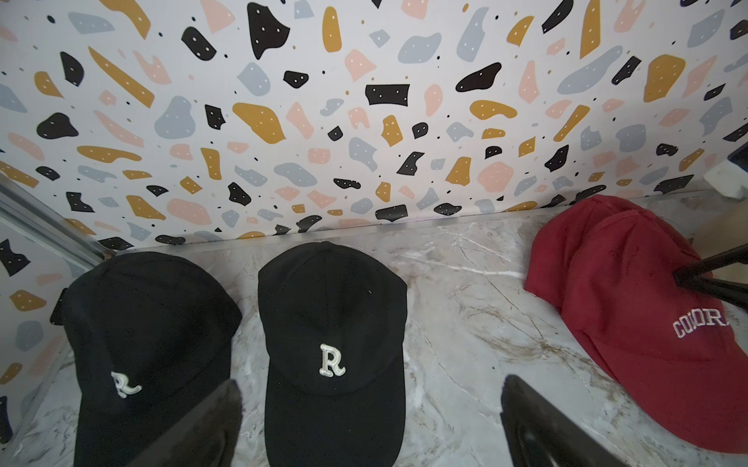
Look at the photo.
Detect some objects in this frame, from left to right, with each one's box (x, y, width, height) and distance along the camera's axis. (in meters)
- black baseball cap: [62, 252, 180, 214], 0.279 m
- black baseball cap: [258, 242, 149, 225], 0.271 m

